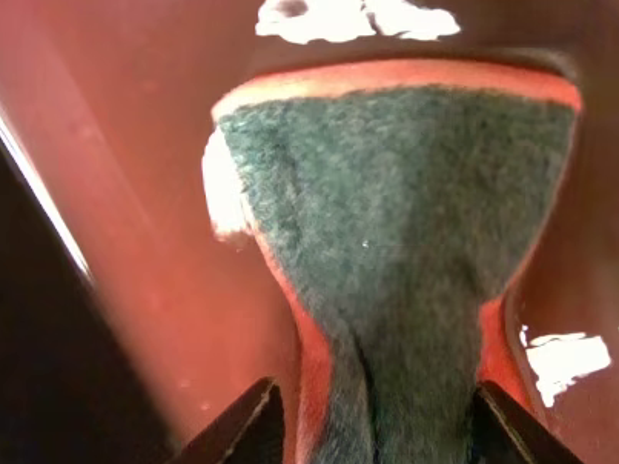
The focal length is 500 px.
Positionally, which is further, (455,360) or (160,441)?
(160,441)

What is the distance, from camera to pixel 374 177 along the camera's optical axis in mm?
72

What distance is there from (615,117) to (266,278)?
0.07 m

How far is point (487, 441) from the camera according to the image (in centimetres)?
8.3

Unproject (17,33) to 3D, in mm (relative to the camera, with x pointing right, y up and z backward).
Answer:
(-56, 39, -103)

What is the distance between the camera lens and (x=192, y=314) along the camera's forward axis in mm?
115

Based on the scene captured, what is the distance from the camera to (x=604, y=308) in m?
0.09

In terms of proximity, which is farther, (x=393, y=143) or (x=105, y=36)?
(x=105, y=36)

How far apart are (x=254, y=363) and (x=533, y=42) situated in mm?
87

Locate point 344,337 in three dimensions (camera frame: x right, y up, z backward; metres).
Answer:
(0.006, -0.016, -0.078)

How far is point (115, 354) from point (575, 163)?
10.5 centimetres

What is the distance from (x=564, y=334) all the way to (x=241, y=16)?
0.287 feet

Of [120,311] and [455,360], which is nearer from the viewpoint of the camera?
[455,360]

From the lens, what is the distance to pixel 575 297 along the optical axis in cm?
9.3

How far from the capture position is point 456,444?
7.9cm

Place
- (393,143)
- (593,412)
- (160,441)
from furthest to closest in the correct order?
(160,441) → (593,412) → (393,143)

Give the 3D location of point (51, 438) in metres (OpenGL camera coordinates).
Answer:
(-0.050, -0.041, -0.106)

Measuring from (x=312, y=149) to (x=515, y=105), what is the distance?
0.03 m

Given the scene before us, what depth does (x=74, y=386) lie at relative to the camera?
0.369 ft

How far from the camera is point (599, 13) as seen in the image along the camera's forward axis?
3.01 inches

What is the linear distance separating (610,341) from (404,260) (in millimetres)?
53

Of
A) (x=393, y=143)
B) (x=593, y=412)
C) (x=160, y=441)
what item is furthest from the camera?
(x=160, y=441)

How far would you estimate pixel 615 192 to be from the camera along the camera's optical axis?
8.5 cm
